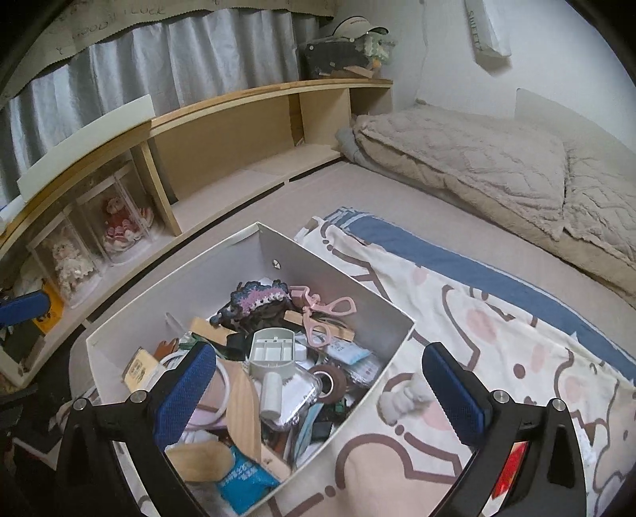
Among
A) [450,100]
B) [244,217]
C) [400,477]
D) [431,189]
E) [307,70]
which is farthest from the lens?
[307,70]

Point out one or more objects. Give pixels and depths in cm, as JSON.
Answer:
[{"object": "cartoon-print blanket", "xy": [497, 358], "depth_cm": 27.8}]

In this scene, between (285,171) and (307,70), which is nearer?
(285,171)

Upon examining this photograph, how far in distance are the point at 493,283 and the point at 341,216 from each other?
0.358 meters

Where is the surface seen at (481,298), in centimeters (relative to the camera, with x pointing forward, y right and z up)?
(34.7, 27.1, -4.1)

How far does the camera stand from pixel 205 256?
303 mm

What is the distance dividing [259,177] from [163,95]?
0.460 meters

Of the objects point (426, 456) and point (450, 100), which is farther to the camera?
point (450, 100)

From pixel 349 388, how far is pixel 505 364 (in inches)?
9.40

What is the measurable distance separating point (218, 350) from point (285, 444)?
0.479 ft

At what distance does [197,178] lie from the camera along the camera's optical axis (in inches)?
27.79

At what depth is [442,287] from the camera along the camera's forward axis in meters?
0.381

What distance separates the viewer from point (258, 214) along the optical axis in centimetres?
59.5

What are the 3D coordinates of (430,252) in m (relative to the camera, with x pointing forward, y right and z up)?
(0.444, 0.215, 0.042)

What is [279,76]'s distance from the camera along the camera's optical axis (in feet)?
2.487

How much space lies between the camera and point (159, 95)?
0.492m

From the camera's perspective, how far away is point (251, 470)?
0.574 ft

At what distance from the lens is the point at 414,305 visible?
0.364m
